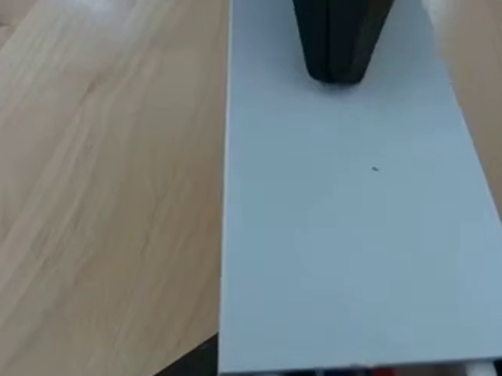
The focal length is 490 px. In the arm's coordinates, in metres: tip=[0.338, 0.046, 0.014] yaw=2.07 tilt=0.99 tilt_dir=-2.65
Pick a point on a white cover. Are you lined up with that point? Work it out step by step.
White cover: pixel (365, 213)
Where the gripper would land if it went straight down: (362, 349)
Gap right in the image ≈ -0.002 m
Gap up in the image ≈ 0.011 m
Image right, in the arm's axes = (cos(yaw), sin(yaw)) = (cos(2.07), sin(2.07)) = (-0.479, 0.878)
Image up, in the arm's axes = (-sin(yaw), cos(yaw)) = (-0.878, -0.479)
Move = gap right · image right + gap up · image up = -0.002 · (-0.479, 0.878) + 0.011 · (-0.878, -0.479) = (-0.009, -0.007) m
New position = tip + move = (0.338, 0.046) + (-0.009, -0.007) = (0.329, 0.039) m
Length of the move = √((-0.009)² + (-0.007)²) = 0.011 m
Lined up (within 0.02 m)? 0.011 < 0.02, so yes
